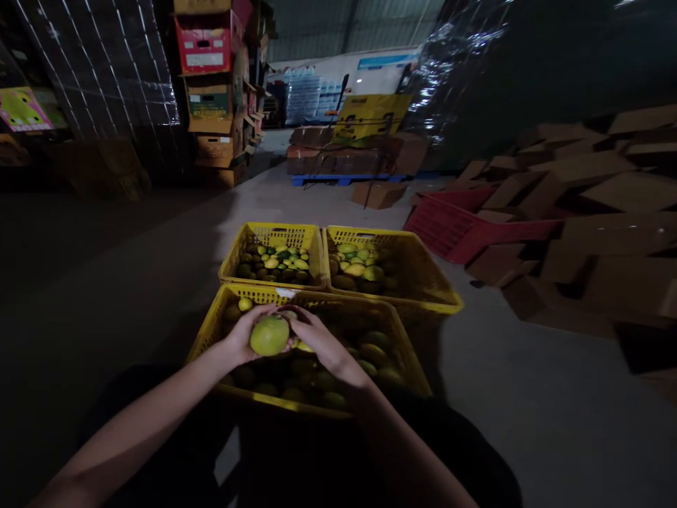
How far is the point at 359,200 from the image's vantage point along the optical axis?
212.4cm

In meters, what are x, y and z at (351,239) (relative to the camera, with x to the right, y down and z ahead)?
(0.050, -0.088, 1.189)

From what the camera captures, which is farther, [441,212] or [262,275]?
[441,212]

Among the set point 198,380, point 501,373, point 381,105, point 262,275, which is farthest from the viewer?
point 381,105

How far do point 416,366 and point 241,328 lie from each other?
46.3cm

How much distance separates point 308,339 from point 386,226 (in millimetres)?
1649

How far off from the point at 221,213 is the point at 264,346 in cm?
152.9

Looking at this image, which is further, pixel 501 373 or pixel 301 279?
pixel 501 373

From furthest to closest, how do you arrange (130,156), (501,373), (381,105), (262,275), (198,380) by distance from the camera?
(381,105) → (130,156) → (501,373) → (262,275) → (198,380)

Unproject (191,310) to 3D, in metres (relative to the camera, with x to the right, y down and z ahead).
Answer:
(-0.584, 0.334, 0.810)

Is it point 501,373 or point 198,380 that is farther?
point 501,373

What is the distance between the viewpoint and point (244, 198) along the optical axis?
179.7 centimetres

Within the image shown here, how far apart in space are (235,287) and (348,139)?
2424 mm

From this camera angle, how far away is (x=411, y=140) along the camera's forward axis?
2259mm

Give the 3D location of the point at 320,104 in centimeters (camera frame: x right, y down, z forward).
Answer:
(-51.4, -622.8, 734.1)

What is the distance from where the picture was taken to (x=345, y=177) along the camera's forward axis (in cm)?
232.2

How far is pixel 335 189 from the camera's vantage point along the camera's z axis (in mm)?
2250

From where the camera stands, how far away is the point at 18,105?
81.9 centimetres

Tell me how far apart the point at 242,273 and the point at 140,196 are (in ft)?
4.93

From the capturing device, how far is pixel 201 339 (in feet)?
1.59

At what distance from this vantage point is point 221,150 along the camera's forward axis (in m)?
1.69

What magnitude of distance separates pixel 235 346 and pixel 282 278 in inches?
28.46

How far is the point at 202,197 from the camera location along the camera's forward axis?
1665 millimetres
